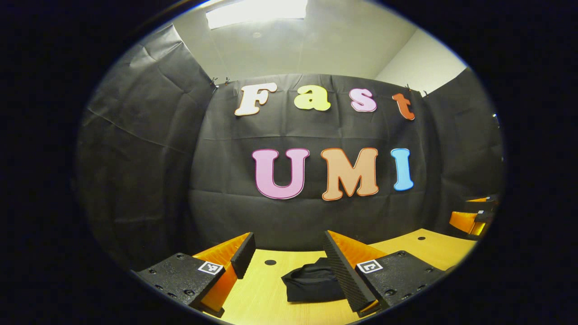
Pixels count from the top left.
Estimate depth: pixel (364, 118). No need to be exact.
About 739mm.

How far from the camera would you say pixel (334, 139) is? No need to be exact.
About 732mm.

Which is the closer of the two, pixel (286, 98) or pixel (290, 271)?
Pixel (290, 271).

